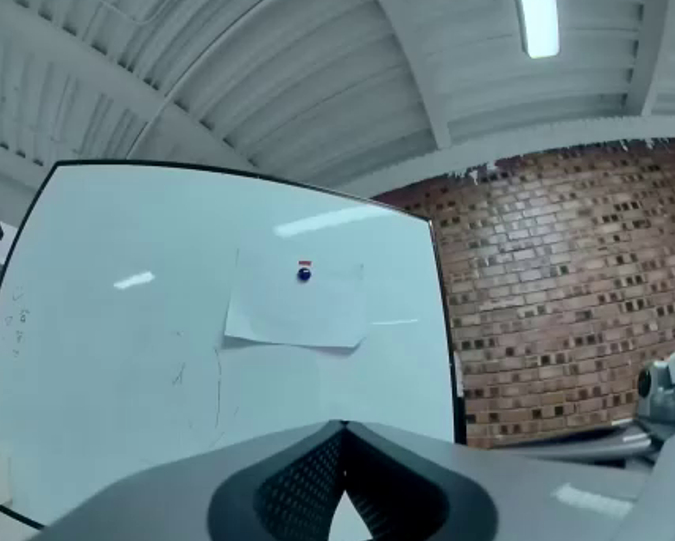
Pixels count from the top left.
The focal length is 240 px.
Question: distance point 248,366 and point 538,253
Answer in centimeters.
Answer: about 143.1 cm

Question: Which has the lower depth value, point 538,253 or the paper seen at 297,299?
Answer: the paper seen at 297,299

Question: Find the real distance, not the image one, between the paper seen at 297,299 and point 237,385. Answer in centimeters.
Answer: about 20.8 cm

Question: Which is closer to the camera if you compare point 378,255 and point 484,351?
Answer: point 378,255

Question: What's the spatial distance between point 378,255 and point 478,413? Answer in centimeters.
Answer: about 101.9 cm

